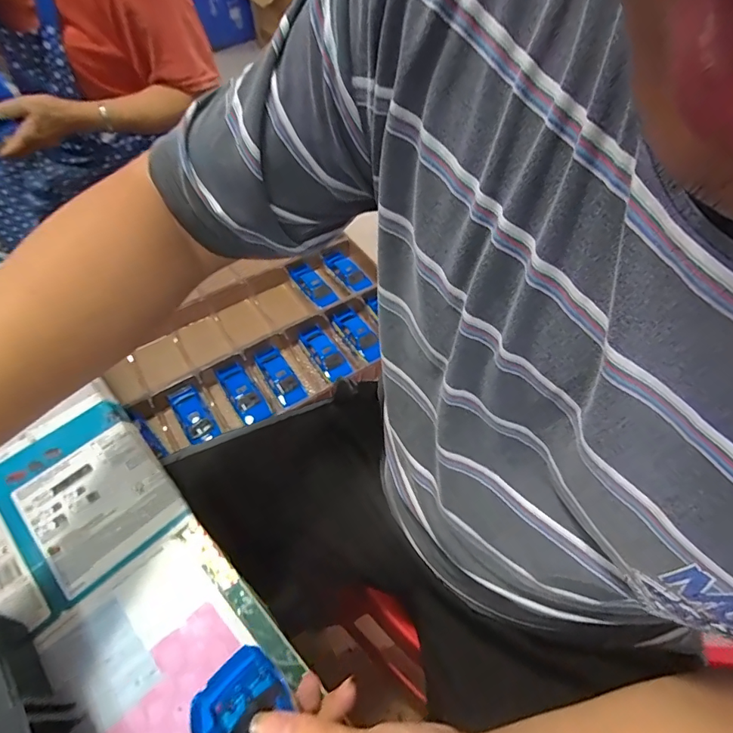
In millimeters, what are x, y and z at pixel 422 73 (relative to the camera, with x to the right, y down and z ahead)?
(27, -139, 214)

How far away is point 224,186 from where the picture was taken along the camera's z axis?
285 millimetres

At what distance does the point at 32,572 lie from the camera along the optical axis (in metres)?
0.338

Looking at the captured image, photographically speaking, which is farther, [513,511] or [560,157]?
[513,511]

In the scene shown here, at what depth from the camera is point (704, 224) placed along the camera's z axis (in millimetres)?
160

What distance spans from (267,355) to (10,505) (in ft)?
1.460

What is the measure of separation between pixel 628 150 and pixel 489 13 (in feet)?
0.292

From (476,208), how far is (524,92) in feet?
0.167

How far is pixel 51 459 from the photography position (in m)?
0.388

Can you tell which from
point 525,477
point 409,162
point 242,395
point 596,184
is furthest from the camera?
point 242,395

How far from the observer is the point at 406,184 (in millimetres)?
250

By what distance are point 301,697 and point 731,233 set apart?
0.305m

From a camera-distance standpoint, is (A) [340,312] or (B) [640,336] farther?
(A) [340,312]

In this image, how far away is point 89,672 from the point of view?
0.991ft

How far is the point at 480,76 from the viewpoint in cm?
20.6

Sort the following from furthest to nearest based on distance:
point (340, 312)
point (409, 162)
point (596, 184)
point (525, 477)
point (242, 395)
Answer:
1. point (340, 312)
2. point (242, 395)
3. point (525, 477)
4. point (409, 162)
5. point (596, 184)

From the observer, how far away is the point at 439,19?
8.00 inches

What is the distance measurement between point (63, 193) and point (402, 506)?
2.922 feet

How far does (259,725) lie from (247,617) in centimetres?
12.0

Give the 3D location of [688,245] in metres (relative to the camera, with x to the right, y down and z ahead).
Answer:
(0.119, -0.045, 0.167)

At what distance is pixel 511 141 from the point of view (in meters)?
0.203

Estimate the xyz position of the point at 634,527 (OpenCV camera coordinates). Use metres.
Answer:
(0.139, 0.084, 0.235)

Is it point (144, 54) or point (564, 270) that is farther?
point (144, 54)
